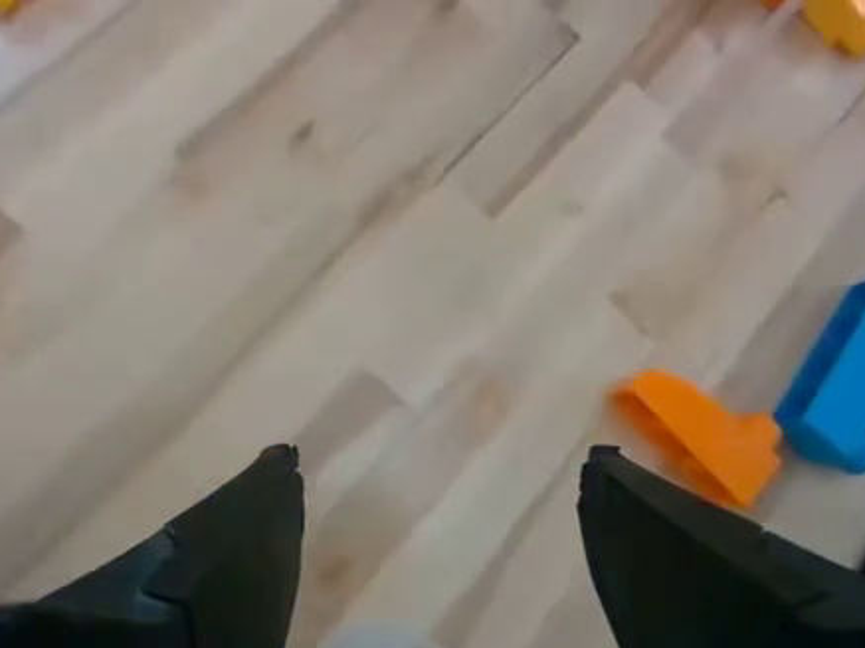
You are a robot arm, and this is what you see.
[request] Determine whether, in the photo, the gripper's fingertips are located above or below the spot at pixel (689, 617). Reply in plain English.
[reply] The gripper's fingertips appear above the spot at pixel (689, 617) in the photo.
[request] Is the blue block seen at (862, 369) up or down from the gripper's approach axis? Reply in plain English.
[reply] For pointing at the blue block seen at (862, 369), the required vertical shift in the gripper frame is down.
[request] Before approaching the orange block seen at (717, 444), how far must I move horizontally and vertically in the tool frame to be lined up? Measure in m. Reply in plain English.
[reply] The alignment correction needed for the orange block seen at (717, 444) in the gripper frame is 0.181 meters to the right and 0.116 meters down.
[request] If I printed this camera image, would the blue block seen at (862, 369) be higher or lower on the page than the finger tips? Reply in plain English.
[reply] The blue block seen at (862, 369) is higher in the camera image.
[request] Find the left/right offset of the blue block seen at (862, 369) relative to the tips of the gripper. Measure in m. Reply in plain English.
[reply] The side offset from the fingertips to the blue block seen at (862, 369) works out to 0.286 meters to the right.
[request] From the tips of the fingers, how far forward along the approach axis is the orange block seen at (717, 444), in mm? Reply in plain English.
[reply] Depth-wise, along the approach, the orange block seen at (717, 444) lies in front of the fingers by 236 millimeters.
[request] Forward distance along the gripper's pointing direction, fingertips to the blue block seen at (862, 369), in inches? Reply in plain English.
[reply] The forward distance from the fingertips along the approach axis to the blue block seen at (862, 369) is 10.9 inches.
